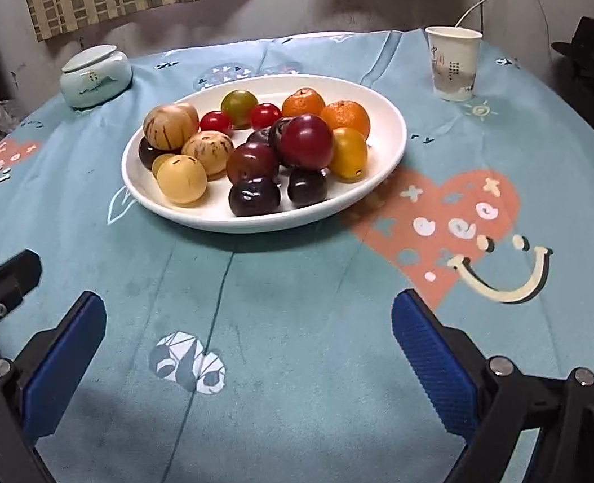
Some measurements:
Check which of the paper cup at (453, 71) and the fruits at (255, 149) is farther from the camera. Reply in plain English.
Of the paper cup at (453, 71) and the fruits at (255, 149), the camera is farther from the paper cup.
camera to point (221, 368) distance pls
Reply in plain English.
Relative to the camera, point (221, 368) sits at a depth of 0.179 m.
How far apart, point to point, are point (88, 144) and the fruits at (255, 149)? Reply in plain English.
Point (88, 144) and the fruits at (255, 149) sit about 0.274 m from each other.
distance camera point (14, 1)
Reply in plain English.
The camera's distance to point (14, 1) comes out to 0.819 m.
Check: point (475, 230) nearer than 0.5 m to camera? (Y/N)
Y
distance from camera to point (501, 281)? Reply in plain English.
From the lens, point (501, 281) is about 0.196 m away.
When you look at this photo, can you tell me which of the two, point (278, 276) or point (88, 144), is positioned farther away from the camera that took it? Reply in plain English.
Between point (88, 144) and point (278, 276), the one that lies farther from the camera is point (88, 144).
